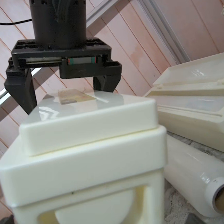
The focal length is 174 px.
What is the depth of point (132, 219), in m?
0.109
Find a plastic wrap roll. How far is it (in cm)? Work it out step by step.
Pixel: (201, 177)
Opposite edges: (188, 201), (210, 155)
Size in the image = sqrt((210 - 188)^2 + (201 - 155)^2) = 51 px
Actual size: about 6.3 cm
Distance from the camera = focal length * actual size / size in the image = 174 * 6.3 / 51 = 21.5 cm
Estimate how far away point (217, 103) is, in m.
0.282
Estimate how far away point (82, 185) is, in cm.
8.7
